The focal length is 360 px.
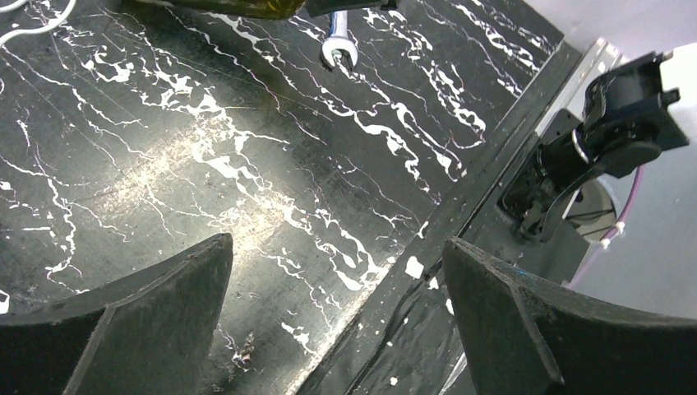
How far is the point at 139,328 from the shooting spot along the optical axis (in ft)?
0.269

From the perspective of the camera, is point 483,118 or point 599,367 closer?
point 599,367

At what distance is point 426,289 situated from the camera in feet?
1.138

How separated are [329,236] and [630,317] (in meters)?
0.277

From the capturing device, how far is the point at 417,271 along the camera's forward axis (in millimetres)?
352

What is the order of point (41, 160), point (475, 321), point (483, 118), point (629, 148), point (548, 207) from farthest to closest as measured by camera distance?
point (483, 118)
point (548, 207)
point (629, 148)
point (41, 160)
point (475, 321)

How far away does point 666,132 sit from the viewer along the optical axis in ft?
0.993

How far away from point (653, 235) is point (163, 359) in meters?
0.565

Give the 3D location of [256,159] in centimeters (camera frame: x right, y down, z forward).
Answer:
(-8.3, -4.0, 34.3)

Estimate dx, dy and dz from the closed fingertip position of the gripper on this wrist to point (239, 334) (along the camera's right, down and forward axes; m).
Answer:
(-0.081, 0.090, 0.137)

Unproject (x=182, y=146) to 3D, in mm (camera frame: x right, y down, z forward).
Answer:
(-149, -50, 329)

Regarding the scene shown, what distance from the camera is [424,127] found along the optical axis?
1.352ft

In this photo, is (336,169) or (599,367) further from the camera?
(336,169)

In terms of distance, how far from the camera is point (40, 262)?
0.268 m

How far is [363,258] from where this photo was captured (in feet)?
1.107

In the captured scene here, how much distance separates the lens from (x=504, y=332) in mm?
95

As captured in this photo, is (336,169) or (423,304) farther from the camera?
(336,169)

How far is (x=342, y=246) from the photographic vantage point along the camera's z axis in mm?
336

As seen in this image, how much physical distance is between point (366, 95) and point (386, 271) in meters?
0.201

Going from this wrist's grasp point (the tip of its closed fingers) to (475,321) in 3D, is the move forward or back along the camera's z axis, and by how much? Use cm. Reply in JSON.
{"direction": "back", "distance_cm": 3.4}

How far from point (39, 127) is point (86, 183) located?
66 millimetres

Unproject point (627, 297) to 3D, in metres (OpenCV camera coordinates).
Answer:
(0.326, 0.110, 0.400)

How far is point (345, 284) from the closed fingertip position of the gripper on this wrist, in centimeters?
18.4

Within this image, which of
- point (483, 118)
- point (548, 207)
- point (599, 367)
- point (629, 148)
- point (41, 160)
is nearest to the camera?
point (599, 367)

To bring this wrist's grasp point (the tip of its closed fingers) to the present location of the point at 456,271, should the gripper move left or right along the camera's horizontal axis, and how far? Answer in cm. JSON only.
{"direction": "right", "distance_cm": 4.5}

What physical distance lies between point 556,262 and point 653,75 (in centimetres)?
20.0

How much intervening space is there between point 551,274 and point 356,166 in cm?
24.3
